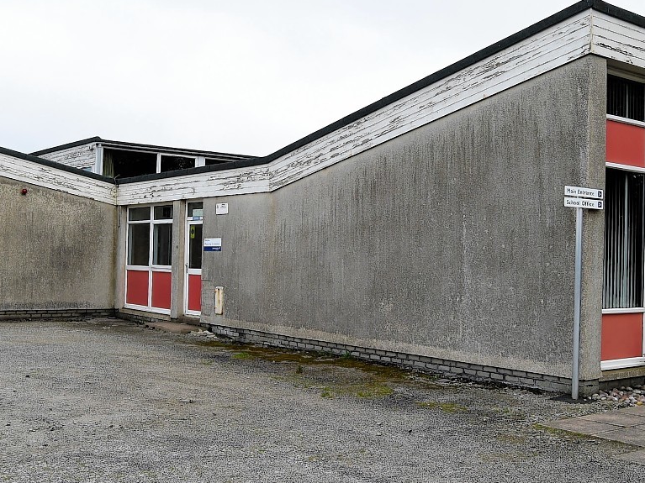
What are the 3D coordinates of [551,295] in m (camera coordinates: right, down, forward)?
(2.53, 0.59, 8.36)

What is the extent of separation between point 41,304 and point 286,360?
8641 mm

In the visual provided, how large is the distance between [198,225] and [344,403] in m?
9.31

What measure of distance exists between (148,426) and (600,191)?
5.22 meters

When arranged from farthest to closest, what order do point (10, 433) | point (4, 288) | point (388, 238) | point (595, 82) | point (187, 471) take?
point (4, 288), point (388, 238), point (595, 82), point (10, 433), point (187, 471)

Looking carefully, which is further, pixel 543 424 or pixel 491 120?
pixel 491 120

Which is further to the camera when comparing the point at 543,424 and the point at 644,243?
the point at 644,243

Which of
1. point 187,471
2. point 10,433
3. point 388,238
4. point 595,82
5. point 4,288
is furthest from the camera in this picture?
point 4,288

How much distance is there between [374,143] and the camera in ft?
36.8

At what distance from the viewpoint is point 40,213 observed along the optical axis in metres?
17.8

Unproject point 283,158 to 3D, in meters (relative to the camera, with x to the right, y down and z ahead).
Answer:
(-0.68, -1.48, 13.52)

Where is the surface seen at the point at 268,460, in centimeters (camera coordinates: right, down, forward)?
(-40, 164, 568)

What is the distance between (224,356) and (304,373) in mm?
2213

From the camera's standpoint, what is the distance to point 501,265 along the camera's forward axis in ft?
29.6

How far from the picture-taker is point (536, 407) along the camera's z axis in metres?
7.78

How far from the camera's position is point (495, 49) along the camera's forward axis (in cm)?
923

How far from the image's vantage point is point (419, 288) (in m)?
10.2

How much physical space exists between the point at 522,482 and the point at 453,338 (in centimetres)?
445

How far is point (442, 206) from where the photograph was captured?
9.95 meters

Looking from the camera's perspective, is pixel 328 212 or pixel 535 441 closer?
pixel 535 441

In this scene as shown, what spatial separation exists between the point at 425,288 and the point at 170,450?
501 centimetres

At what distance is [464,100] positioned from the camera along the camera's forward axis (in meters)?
9.68

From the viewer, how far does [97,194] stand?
18.9 metres
